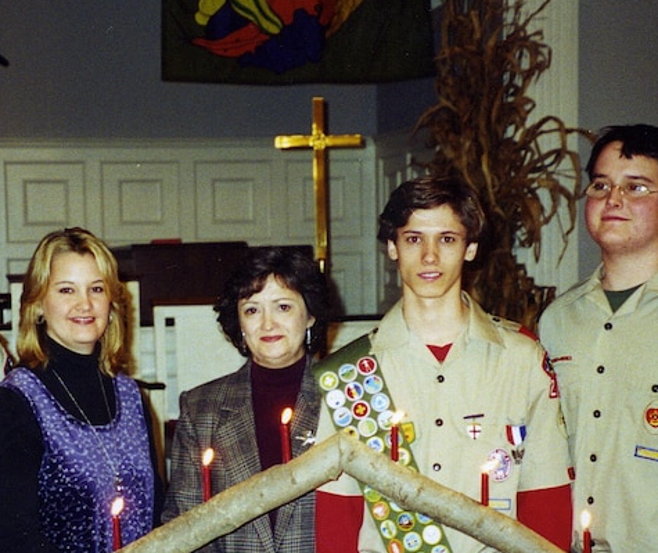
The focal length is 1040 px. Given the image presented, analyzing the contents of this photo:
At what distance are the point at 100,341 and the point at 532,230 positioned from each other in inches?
164

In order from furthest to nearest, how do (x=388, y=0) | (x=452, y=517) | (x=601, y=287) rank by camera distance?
1. (x=388, y=0)
2. (x=601, y=287)
3. (x=452, y=517)

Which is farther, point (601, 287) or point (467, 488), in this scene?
point (601, 287)

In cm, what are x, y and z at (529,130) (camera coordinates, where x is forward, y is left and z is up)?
(647, -122, 88)

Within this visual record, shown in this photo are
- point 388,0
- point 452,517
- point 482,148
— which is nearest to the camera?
point 452,517

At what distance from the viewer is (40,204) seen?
9664 millimetres

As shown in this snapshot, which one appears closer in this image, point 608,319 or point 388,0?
point 608,319

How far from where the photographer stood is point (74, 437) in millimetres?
2460

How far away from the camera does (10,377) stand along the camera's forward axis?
8.22ft

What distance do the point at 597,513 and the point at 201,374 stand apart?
3610 millimetres

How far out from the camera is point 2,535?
2282 millimetres

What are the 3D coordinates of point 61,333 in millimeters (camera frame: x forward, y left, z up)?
(2575, 670, -142)

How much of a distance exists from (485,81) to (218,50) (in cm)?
287

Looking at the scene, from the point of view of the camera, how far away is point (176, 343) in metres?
5.93

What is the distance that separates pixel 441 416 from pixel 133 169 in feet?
25.7

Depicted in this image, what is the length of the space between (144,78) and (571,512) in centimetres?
819

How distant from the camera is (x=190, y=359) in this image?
592 centimetres

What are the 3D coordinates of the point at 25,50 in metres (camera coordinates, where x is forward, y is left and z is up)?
(9.55, 2.78, 2.06)

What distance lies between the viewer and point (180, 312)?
5914mm

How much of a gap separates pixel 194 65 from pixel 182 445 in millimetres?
6548

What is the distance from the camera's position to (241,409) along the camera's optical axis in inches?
104

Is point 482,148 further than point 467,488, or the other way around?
point 482,148

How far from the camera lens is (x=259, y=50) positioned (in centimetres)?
871
